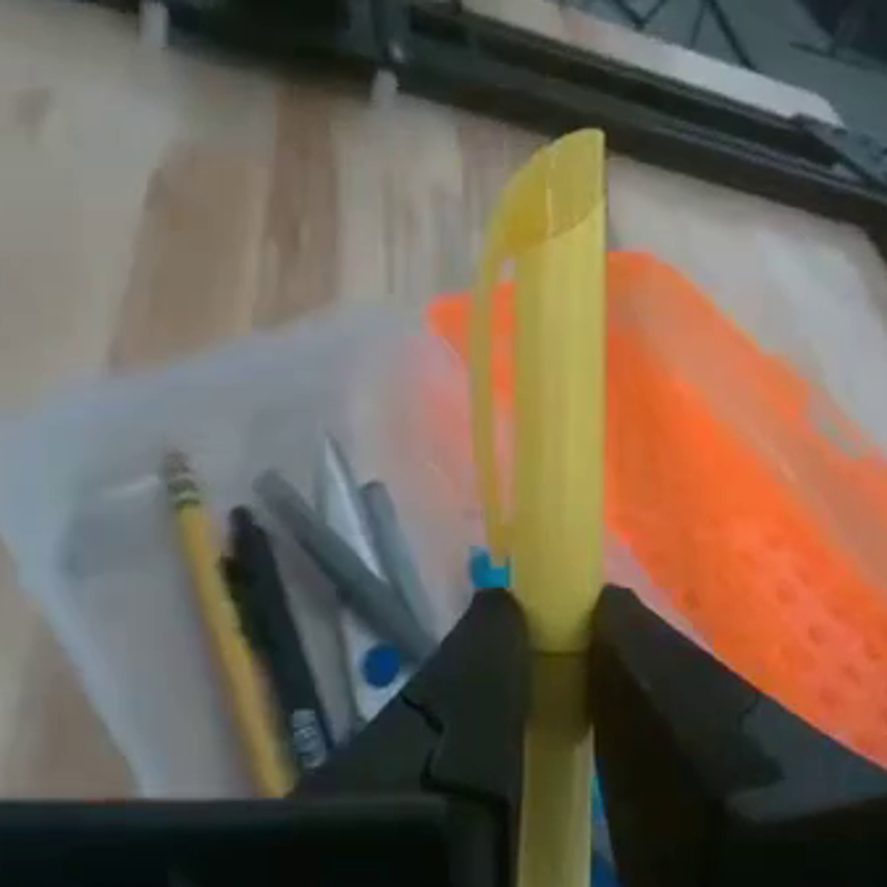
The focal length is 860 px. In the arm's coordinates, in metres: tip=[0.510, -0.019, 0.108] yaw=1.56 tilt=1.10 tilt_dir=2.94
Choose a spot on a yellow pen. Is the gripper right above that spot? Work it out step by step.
Yellow pen: pixel (242, 678)
Going straight down, the gripper lands at: (547, 623)
Offset right in the image ≈ -0.027 m
Offset up in the image ≈ 0.039 m, ignoring height (the point only appears below the landing spot because of the viewpoint)
Image right, in the arm's axes = (cos(yaw), sin(yaw)) = (cos(1.56), sin(1.56)) = (0.011, 1.000)
Image up, in the arm's axes = (-sin(yaw), cos(yaw)) = (-1.000, 0.011)
Move = offset right × image right + offset up × image up = -0.027 × (0.011, 1.000) + 0.039 × (-1.000, 0.011) = (-0.039, -0.027) m
Target = tip + move = (0.510, -0.019) + (-0.039, -0.027) = (0.471, -0.046) m
Distance to move = √((-0.039)² + (-0.027)²) = 0.047 m
Lined up (within 0.02 m)? 0.047 ≥ 0.02, so no
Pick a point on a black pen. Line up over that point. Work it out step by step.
Black pen: pixel (255, 576)
Going straight down, the gripper lands at: (547, 623)
Offset right in the image ≈ -0.029 m
Offset up in the image ≈ 0.066 m
Image right, in the arm's axes = (cos(yaw), sin(yaw)) = (cos(1.56), sin(1.56)) = (0.011, 1.000)
Image up, in the arm's axes = (-sin(yaw), cos(yaw)) = (-1.000, 0.011)
Move = offset right × image right + offset up × image up = -0.029 × (0.011, 1.000) + 0.066 × (-1.000, 0.011) = (-0.066, -0.028) m
Target = tip + move = (0.510, -0.019) + (-0.066, -0.028) = (0.444, -0.047) m
Distance to move = √((-0.066)² + (-0.028)²) = 0.072 m
Already lined up (within 0.02 m)? 0.072 ≥ 0.02, so no
